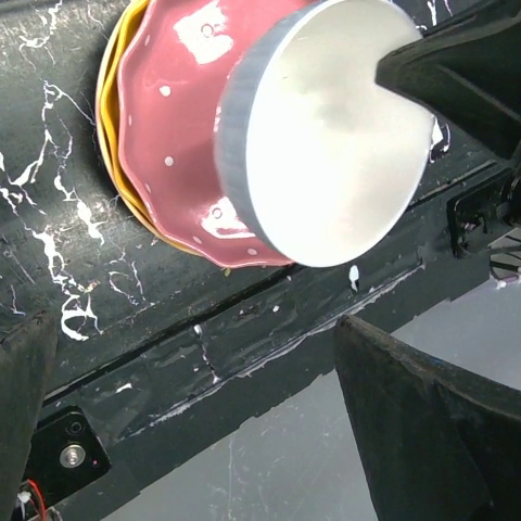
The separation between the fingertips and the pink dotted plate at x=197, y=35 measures 21.2cm.
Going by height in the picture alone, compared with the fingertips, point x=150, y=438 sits lower.
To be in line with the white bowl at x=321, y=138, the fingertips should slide 6.8cm right.
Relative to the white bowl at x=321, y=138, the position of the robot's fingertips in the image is lower.
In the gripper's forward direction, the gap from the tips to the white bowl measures 13.2cm.
